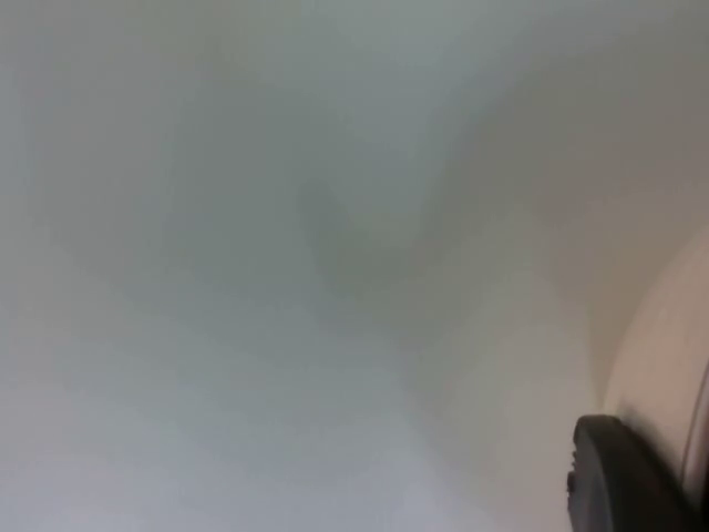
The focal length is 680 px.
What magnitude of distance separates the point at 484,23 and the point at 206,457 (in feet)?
0.374

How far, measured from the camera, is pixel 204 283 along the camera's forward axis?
0.150m

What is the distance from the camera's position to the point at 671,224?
0.510ft

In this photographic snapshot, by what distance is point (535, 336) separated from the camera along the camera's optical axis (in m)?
0.157

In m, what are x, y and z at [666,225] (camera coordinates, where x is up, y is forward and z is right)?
(0.012, 0.156, 0.070)

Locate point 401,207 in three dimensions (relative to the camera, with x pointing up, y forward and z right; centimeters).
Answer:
(1.6, 15.1, 1.0)

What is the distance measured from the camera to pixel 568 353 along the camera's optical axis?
15.9 centimetres

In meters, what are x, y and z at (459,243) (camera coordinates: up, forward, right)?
(0.008, 0.154, 0.023)

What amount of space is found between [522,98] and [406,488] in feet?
0.305

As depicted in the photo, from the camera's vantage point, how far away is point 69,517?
0.505 ft

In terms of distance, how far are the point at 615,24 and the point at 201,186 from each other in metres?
0.097

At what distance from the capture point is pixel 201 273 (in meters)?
0.149

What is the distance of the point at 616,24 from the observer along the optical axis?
0.149 meters

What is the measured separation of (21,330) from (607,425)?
0.119m

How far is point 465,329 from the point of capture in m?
0.156

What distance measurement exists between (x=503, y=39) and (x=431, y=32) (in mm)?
16

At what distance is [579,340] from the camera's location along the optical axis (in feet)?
0.520
